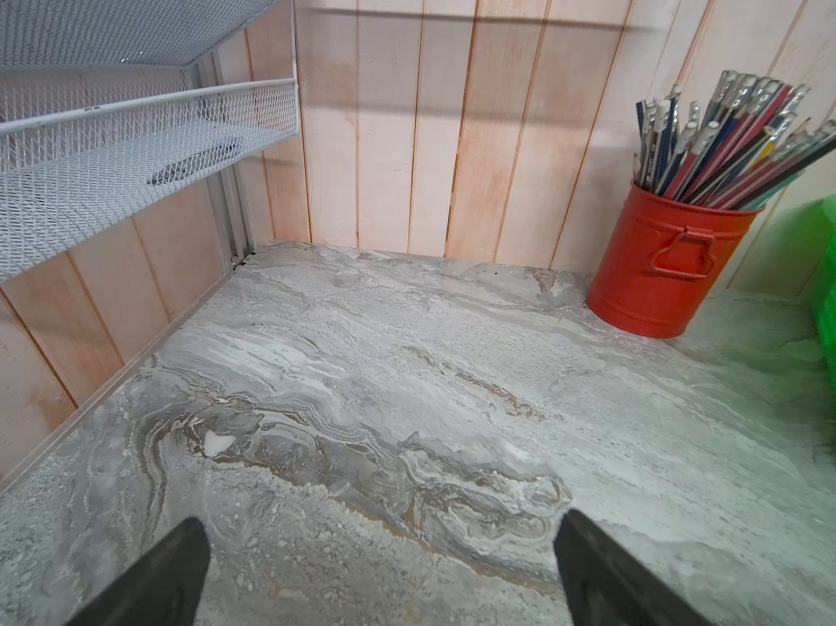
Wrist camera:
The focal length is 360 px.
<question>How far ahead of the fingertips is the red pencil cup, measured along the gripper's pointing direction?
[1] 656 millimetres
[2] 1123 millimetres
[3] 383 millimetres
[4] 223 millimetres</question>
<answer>[4]</answer>
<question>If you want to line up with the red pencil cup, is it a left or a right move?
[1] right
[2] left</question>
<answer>[1]</answer>
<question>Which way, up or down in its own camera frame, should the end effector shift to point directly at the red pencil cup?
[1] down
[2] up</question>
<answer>[2]</answer>
